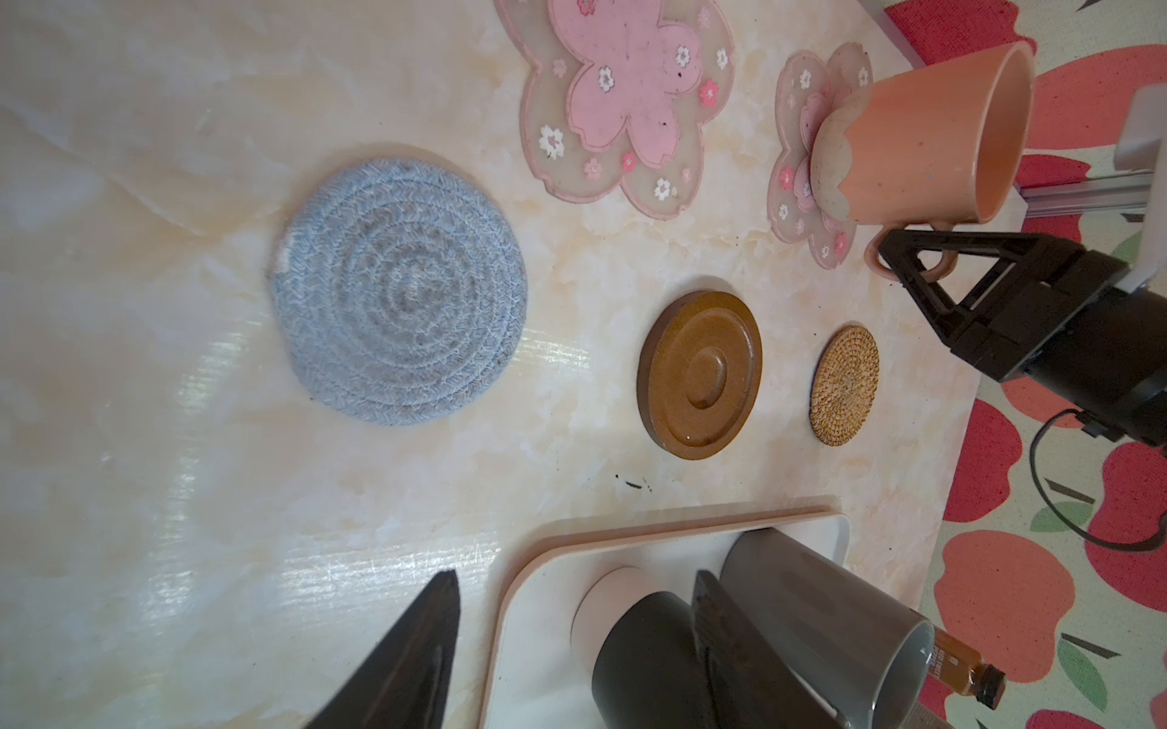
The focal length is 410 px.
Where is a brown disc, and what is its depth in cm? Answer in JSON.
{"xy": [699, 378], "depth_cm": 27.9}
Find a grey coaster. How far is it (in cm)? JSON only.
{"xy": [399, 277], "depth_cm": 17.5}
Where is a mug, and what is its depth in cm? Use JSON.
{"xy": [918, 150], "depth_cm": 23.7}
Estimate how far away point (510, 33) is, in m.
0.19
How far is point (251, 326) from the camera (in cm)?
15.8
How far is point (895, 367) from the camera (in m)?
0.44
